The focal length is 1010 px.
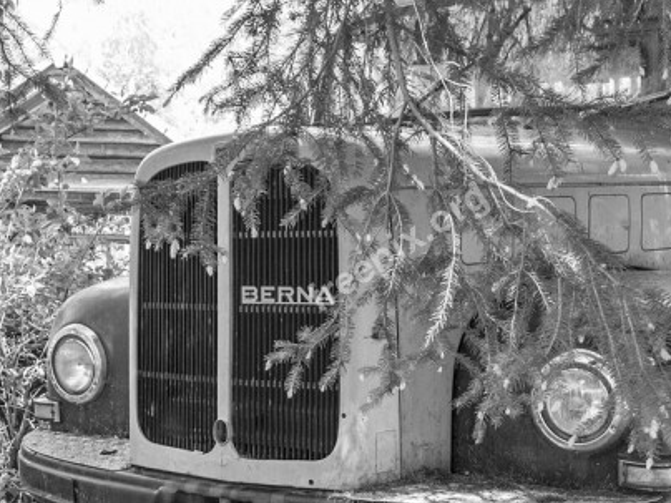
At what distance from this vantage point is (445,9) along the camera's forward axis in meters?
2.98

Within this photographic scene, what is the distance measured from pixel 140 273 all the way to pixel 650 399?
6.06 ft

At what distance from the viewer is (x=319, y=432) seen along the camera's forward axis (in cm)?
294

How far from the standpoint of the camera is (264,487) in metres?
2.98

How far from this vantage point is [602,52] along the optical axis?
140 inches

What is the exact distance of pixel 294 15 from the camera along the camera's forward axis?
2.98 m

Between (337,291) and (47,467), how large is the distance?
124cm

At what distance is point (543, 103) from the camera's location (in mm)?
2638

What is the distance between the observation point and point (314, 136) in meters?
2.73

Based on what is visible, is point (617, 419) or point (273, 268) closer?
point (617, 419)

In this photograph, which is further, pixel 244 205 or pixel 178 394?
pixel 178 394

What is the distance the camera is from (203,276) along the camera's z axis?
319 cm

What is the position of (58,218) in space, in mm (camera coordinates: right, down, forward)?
(-1367, -159, 5211)

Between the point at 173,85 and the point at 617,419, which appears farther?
the point at 173,85

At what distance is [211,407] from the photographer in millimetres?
3164

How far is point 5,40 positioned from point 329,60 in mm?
1683

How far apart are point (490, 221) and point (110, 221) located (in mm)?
3216

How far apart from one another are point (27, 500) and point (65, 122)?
1.87 m

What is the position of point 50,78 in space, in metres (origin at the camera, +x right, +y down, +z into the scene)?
(-1.06, -0.64, 3.95)

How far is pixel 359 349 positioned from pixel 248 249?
463 millimetres

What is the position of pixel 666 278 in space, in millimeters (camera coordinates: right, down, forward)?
(1101, 86, 3260)
